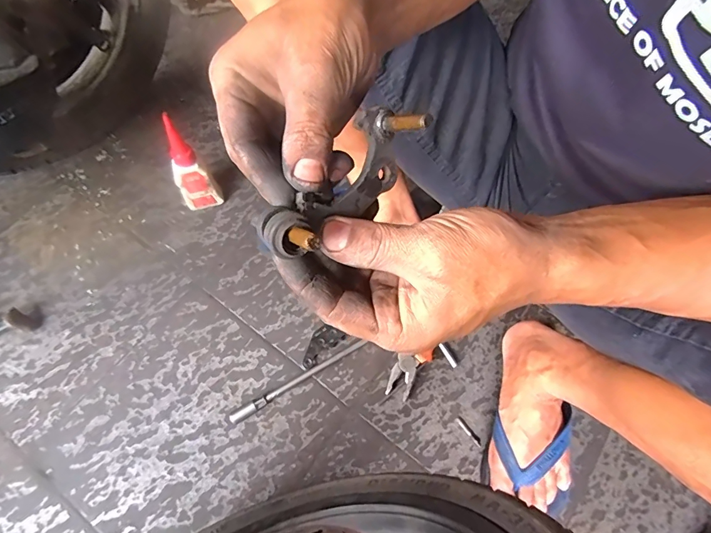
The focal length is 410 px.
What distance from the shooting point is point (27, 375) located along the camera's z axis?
1.794 ft

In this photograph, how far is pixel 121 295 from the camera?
0.600 metres

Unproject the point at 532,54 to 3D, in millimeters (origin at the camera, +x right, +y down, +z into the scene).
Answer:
(145, -174, 335)

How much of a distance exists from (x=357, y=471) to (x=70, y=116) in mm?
674

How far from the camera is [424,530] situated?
1.180 ft

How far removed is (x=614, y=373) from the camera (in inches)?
14.63

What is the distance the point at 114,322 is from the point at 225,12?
2.141 ft

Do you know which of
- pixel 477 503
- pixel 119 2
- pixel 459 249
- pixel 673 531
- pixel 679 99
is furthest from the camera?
pixel 119 2

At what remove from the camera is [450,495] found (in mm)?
369

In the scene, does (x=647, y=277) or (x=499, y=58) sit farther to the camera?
(x=499, y=58)

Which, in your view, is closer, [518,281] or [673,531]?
[518,281]

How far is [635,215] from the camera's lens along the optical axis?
242 mm

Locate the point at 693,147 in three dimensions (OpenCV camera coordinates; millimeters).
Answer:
(185, -65, 225)

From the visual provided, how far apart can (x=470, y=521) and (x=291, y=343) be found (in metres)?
0.330

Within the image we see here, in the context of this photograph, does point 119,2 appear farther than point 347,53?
Yes

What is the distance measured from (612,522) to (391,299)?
0.533 m

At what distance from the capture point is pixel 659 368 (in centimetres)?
30.9

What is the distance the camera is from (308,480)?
1.699ft

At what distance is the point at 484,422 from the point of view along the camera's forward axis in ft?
1.820

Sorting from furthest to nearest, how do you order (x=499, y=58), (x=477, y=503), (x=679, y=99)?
(x=499, y=58), (x=477, y=503), (x=679, y=99)

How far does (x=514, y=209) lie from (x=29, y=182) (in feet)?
2.440

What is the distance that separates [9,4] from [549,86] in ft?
1.784

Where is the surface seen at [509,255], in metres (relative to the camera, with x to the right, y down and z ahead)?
(0.073, -0.005, 0.193)
